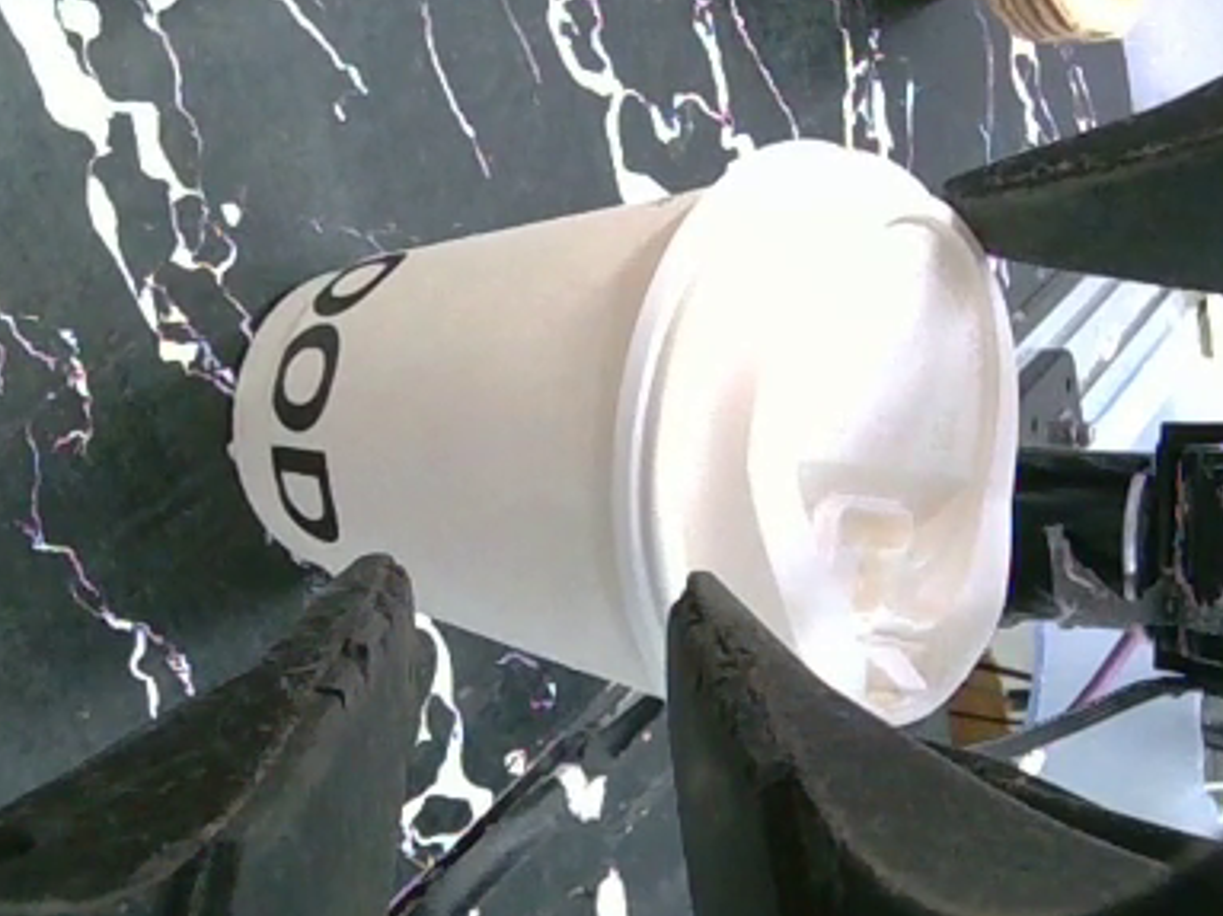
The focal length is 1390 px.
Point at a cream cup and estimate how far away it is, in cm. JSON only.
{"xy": [477, 448], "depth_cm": 20.2}
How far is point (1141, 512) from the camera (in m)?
0.449
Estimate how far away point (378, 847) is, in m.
0.123
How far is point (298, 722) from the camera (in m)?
0.096
